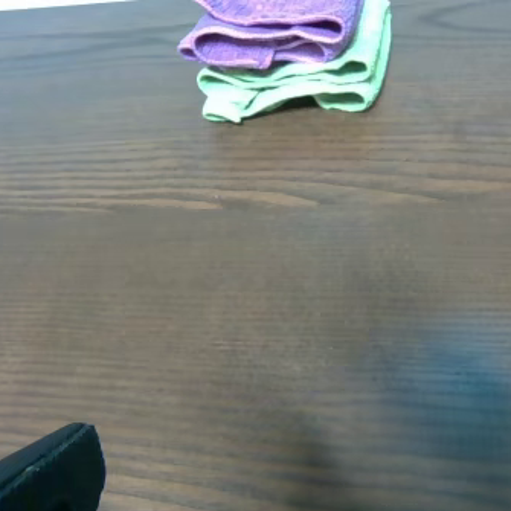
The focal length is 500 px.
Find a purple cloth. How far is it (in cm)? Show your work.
Pixel: (253, 32)
Endpoints: (188, 34), (353, 34)
Size in pixels = 353 − 188 = 165 px
Real size ≈ 11.6 cm
Distance from the camera = focal length × real size / size in pixels = 500 × 11.6 / 165 = 35.2 cm
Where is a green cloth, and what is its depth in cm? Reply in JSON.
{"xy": [247, 92], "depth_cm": 36.9}
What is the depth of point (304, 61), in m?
0.361
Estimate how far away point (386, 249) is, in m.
0.283
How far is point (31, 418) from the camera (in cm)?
23.5
